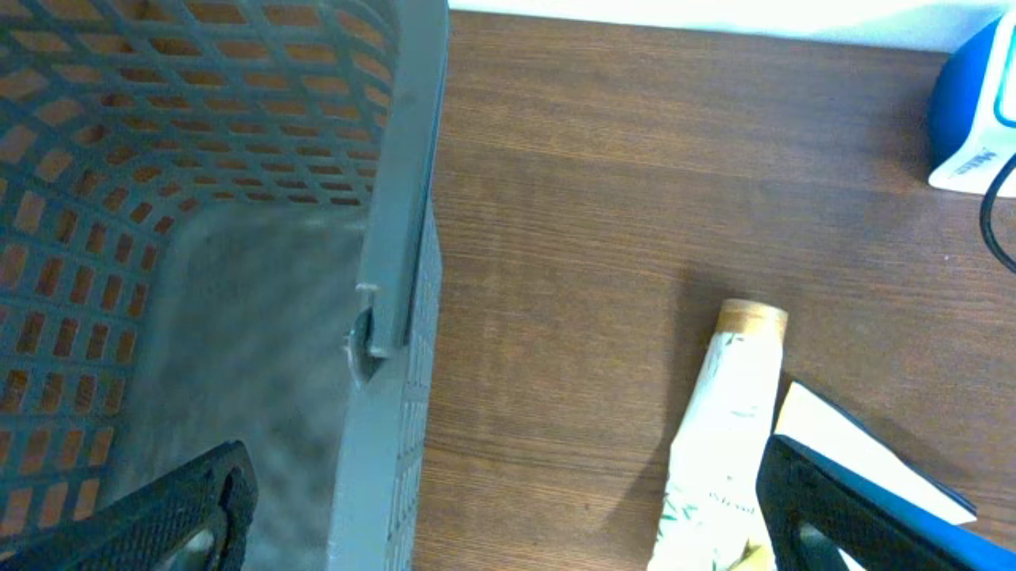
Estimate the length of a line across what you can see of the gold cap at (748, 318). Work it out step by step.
Physical size ≈ 4.7 cm
Edges: (722, 313), (786, 325)
Apparent size = √((786 - 722)² + (325 - 313)²) = 65 px
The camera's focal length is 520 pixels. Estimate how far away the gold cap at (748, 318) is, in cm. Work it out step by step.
Depth = focal length · physical size / apparent size = 520 · 4.7 / 65 = 37.6 cm
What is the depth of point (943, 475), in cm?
39.1
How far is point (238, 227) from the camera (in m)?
0.422
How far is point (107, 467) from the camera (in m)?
0.374
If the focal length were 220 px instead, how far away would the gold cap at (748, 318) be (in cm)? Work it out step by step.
Depth = focal length · physical size / apparent size = 220 · 4.7 / 65 = 15.9 cm
